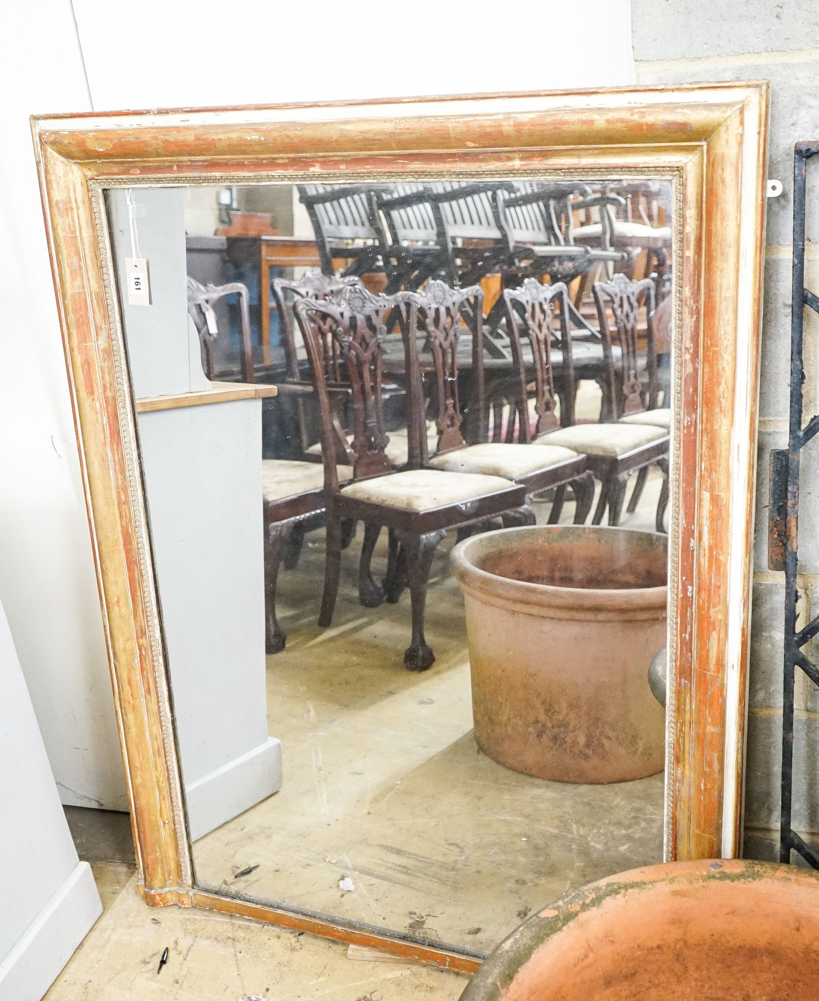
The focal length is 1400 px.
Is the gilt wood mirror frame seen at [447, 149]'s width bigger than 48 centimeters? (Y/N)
Y.
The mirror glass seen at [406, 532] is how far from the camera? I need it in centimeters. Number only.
216
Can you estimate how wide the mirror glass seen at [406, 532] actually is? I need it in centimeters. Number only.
79
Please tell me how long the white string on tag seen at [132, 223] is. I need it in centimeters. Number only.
11
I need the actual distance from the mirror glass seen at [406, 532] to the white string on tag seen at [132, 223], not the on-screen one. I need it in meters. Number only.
0.64
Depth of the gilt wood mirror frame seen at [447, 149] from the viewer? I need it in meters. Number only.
1.94
